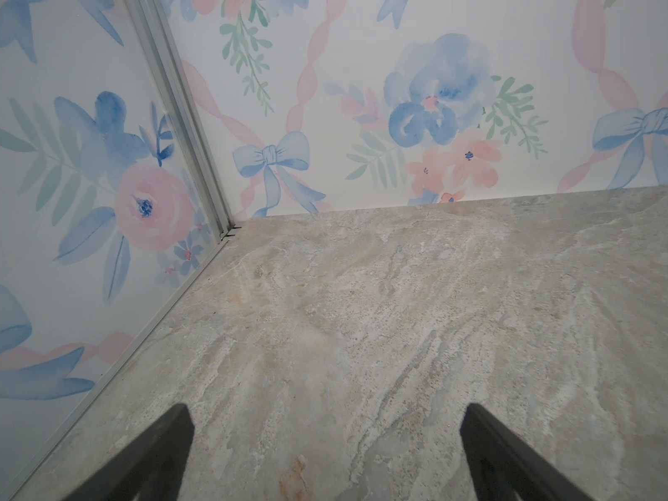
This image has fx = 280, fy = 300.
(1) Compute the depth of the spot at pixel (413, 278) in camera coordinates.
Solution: 31.9 centimetres.
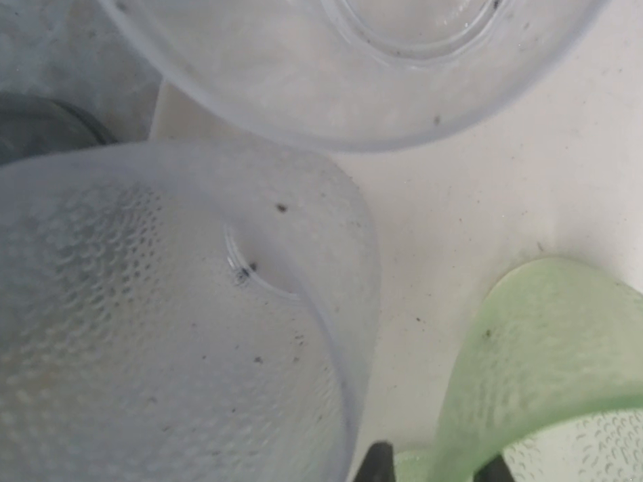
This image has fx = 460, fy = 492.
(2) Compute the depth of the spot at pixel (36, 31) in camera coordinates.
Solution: 16.5 centimetres.
